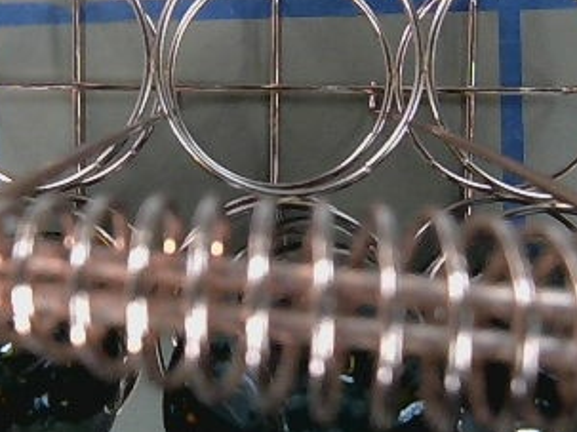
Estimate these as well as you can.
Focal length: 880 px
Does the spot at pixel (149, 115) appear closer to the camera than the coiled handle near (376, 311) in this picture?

no

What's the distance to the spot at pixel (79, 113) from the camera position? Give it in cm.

approximately 38.8 cm

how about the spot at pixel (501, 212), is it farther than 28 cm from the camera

yes

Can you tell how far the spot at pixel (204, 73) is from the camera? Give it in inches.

approximately 15.4 in

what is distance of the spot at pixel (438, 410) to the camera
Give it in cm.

approximately 19.0 cm

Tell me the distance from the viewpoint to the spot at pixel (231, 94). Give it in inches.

approximately 15.4 in

